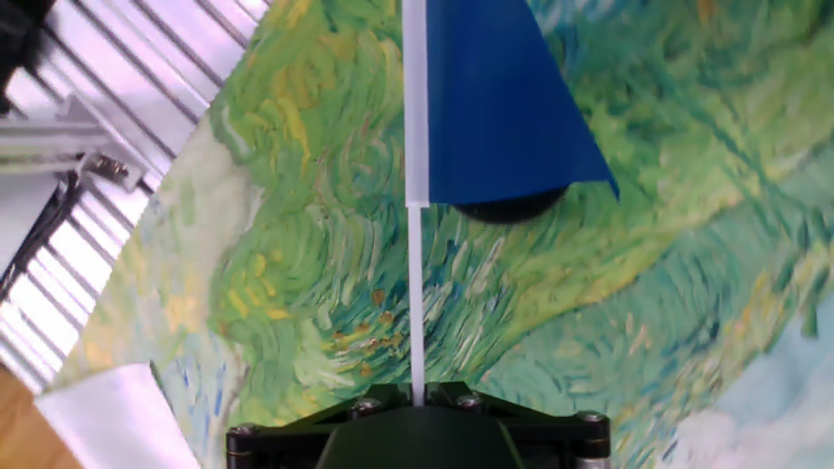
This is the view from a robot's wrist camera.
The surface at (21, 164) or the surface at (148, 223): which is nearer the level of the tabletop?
The surface at (148, 223).
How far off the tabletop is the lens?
18 in.
